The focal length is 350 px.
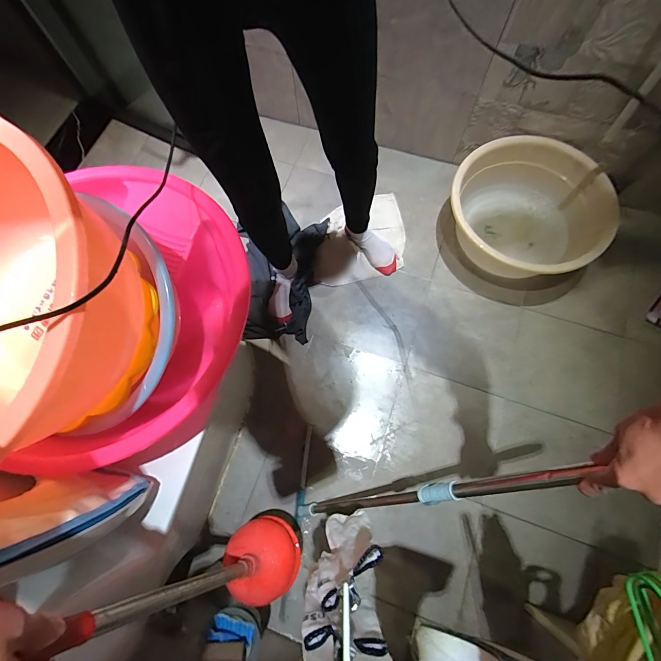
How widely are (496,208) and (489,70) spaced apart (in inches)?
16.73

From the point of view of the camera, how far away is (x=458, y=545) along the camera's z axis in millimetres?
888

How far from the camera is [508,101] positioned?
1.007m

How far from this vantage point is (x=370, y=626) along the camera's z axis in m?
0.342

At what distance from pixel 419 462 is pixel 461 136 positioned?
3.385ft

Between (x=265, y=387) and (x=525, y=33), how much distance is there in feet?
3.704

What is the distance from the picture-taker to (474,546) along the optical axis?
35.28 inches

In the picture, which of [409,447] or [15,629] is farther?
[409,447]

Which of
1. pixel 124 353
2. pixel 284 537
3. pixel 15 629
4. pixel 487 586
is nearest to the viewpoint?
pixel 15 629

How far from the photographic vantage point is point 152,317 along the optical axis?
20.02 inches

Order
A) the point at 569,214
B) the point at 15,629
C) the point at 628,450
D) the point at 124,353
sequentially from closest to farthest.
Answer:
1. the point at 15,629
2. the point at 628,450
3. the point at 124,353
4. the point at 569,214

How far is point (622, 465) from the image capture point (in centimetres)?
30.9

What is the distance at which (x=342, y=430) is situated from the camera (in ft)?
3.267

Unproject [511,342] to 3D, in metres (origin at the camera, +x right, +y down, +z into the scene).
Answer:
(0.543, 0.035, 1.035)

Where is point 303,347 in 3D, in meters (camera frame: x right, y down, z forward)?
(-0.084, 0.054, 1.074)

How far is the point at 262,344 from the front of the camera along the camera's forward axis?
1.072 meters

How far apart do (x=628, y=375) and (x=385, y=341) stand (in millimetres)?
666

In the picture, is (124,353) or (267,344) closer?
(124,353)

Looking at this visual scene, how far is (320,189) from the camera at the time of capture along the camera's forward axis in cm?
127.9

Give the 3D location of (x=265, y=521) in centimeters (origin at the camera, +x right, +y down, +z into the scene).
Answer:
(-12.7, 37.4, 67.7)

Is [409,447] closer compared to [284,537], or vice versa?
[284,537]

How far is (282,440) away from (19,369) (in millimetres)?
626

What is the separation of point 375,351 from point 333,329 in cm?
14.7
